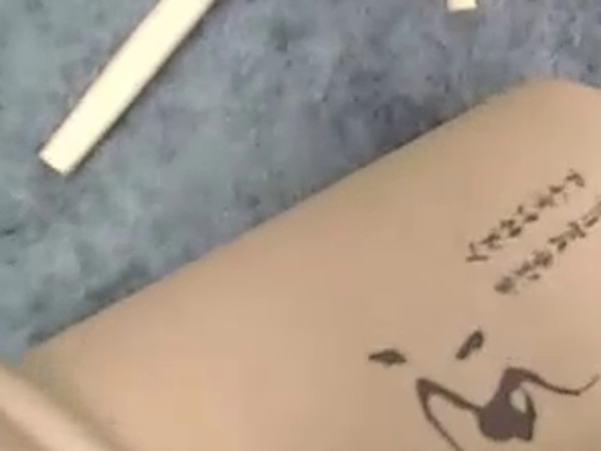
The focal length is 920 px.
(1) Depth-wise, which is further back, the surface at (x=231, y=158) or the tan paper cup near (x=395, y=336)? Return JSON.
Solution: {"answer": "surface at (x=231, y=158)"}
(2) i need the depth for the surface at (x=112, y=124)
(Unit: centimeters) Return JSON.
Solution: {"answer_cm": 13.5}
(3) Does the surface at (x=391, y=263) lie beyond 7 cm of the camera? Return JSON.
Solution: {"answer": true}
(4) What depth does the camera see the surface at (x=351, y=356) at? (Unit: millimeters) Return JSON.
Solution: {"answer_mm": 99}
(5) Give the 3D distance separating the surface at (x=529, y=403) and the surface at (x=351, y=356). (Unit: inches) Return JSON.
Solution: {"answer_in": 0.9}
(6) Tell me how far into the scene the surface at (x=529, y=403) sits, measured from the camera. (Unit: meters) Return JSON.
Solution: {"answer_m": 0.104}
